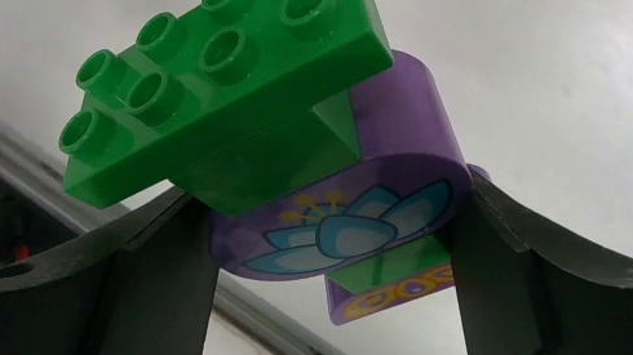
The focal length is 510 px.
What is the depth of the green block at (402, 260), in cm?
14.6
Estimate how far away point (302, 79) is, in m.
0.078
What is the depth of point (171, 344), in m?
0.101
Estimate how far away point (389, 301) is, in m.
0.160
